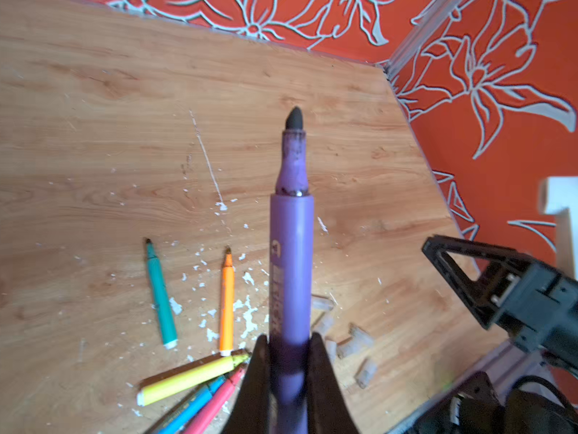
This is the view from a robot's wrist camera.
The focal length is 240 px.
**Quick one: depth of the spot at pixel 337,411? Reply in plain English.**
The z-distance from the camera to the spot at pixel 337,411 is 6.2 cm.

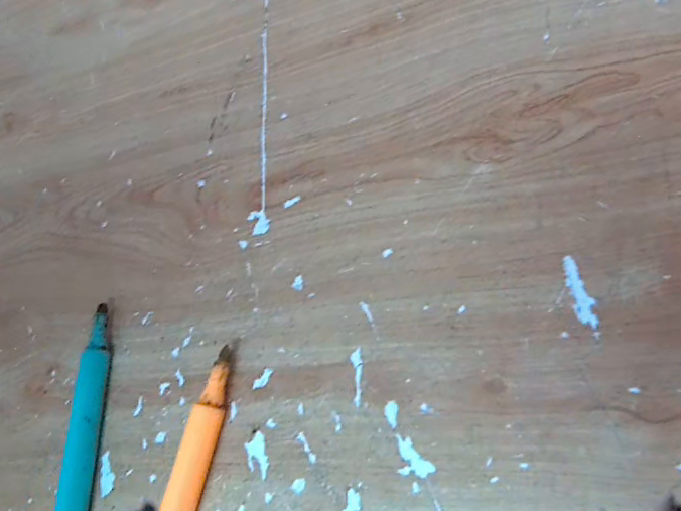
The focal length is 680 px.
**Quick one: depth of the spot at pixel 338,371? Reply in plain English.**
The z-distance from the camera to the spot at pixel 338,371 is 31.4 cm.

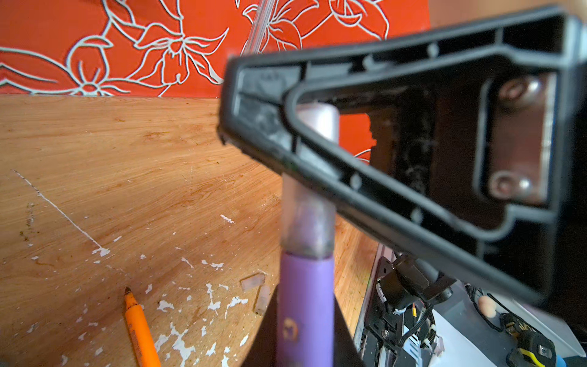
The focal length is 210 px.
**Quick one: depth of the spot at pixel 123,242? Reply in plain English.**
The z-distance from the camera to the spot at pixel 123,242 is 28.8 cm.

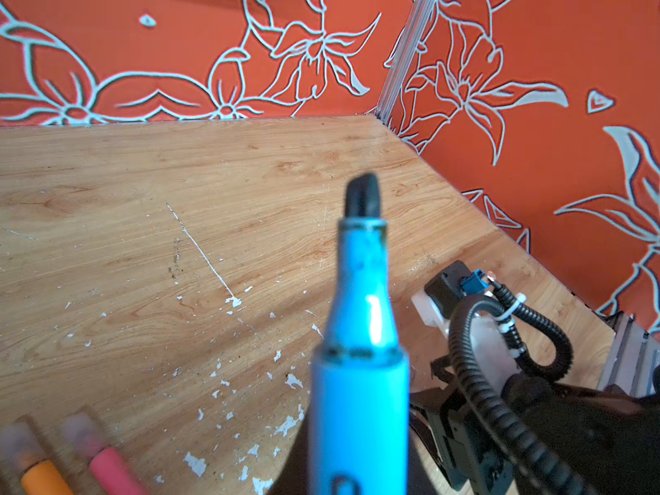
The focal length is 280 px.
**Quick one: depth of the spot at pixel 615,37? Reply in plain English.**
The z-distance from the camera to the spot at pixel 615,37 is 42.6 cm.

